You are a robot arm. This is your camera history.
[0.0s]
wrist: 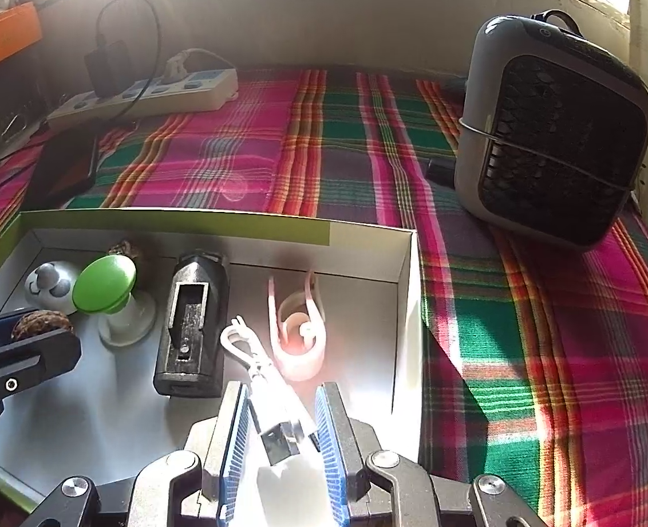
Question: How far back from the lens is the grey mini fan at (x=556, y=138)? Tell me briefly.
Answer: Maybe 15.2 centimeters.

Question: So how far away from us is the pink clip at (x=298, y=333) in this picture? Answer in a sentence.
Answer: It's 14.1 centimeters away.

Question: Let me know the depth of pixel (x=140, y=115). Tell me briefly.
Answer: Roughly 32.9 centimeters from the viewpoint.

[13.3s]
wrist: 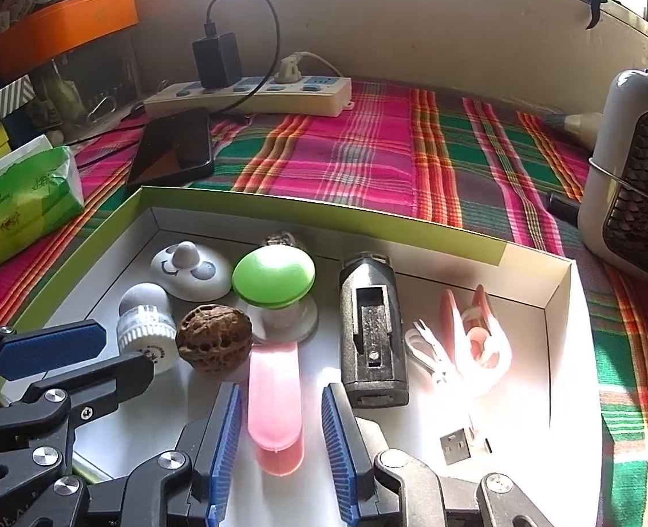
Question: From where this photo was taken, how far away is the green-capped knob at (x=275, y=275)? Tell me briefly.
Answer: Maybe 13.9 centimeters.

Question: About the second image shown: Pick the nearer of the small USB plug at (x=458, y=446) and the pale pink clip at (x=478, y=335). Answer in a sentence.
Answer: It looks like the small USB plug is nearer.

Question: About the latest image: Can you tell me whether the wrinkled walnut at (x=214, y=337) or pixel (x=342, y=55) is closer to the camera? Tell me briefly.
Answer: The wrinkled walnut at (x=214, y=337), I think.

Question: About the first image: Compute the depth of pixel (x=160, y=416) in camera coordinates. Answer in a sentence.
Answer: It's about 12.5 centimeters away.

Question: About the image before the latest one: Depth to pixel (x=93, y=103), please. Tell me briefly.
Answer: 33.4 centimeters, roughly.

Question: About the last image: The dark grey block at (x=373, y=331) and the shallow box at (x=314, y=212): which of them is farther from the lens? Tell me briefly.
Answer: Farther: the shallow box

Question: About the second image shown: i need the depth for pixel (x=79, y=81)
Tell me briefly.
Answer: 37.5 centimeters from the camera.

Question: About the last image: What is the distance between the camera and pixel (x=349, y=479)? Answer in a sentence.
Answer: The camera is 7.2 centimeters from pixel (x=349, y=479).

